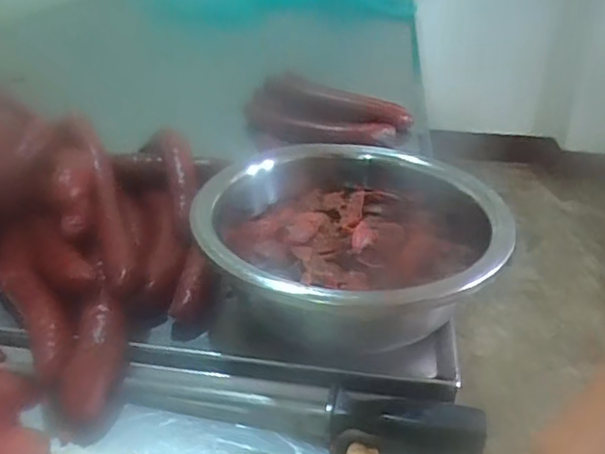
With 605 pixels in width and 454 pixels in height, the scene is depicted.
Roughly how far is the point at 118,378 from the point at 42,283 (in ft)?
0.402

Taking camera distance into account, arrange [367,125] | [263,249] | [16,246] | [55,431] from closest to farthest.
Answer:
[55,431] → [263,249] → [16,246] → [367,125]

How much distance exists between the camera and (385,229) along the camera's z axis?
541 mm

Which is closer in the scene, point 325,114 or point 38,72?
point 325,114

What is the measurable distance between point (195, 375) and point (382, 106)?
61.8cm

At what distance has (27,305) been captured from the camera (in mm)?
510

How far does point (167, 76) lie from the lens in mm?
1166

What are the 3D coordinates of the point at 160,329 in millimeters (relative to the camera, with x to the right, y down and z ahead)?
(-131, 95, 536)

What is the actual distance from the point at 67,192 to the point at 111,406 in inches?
8.53

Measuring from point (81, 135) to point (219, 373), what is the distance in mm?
326

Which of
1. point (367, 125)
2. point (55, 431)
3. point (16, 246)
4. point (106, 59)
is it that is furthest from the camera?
point (106, 59)

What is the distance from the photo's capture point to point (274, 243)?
52.9cm

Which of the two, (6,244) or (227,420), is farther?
(6,244)

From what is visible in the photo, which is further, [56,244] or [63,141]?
[63,141]

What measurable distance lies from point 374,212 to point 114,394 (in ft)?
0.929

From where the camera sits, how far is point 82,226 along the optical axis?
575 millimetres

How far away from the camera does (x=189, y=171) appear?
63.6cm

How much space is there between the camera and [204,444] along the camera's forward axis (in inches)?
18.06

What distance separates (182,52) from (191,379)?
28.99 inches

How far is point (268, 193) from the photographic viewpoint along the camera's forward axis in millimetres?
641

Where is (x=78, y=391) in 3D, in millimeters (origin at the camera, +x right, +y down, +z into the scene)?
(-177, 130, 458)

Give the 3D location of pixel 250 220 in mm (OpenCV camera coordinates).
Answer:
(-54, -7, 610)

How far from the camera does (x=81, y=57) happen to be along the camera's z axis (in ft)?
4.283
